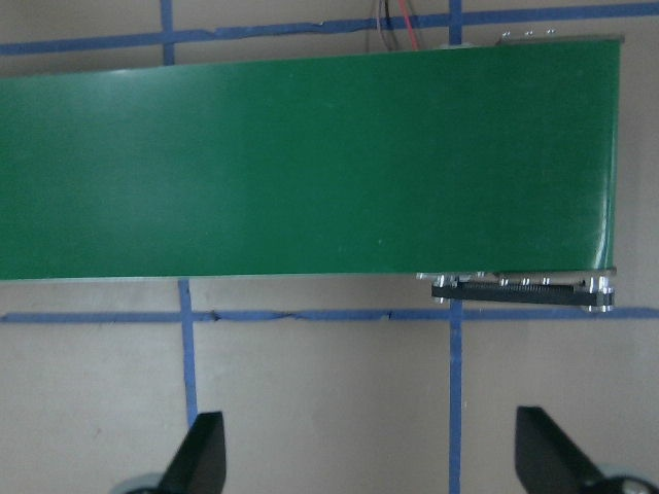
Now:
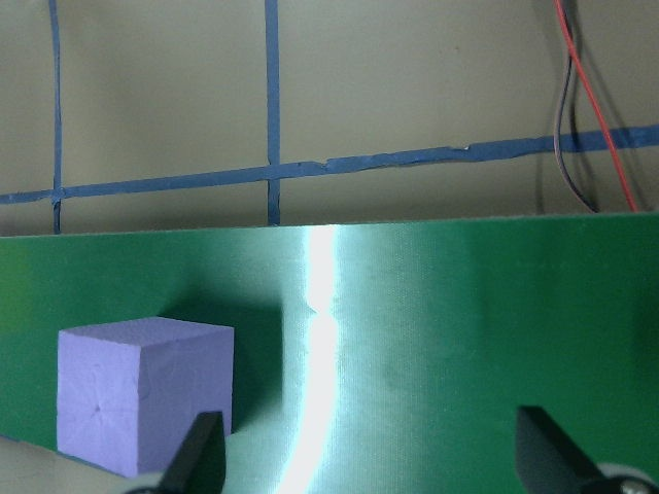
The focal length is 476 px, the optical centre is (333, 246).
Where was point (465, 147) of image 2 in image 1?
[321, 23]
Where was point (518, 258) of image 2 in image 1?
[360, 81]
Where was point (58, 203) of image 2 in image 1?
out of view
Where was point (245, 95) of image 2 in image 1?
out of view
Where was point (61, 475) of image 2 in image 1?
out of view
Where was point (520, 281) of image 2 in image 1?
[361, 95]
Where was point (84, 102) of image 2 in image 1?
out of view
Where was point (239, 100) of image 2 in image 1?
out of view
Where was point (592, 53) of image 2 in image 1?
out of view
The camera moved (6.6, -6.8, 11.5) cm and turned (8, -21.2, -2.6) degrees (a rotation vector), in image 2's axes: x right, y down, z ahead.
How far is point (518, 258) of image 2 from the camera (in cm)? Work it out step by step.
Same point in image 1: (360, 81)
Lens distortion: small
With the camera's turn undone = (360, 81) rotated by (-8, 21.2, 2.6) degrees = (551, 147)
Shift in y = 147 − 258 = -111 px
Pixels from centre = 147 − 246 = -99 px
Depth = (focal length × move down − pixels from centre × move ahead) / shift = (476 × (-6.8) − (-99) × 11.5) / (-111) = (-3236.8 − (-1138.5)) / (-111) = -2098.3 / (-111) = 18.9 cm
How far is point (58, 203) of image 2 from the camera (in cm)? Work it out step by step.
Same point in image 1: out of view, so can't triangulate
Estimated depth ≈ 43.8 cm
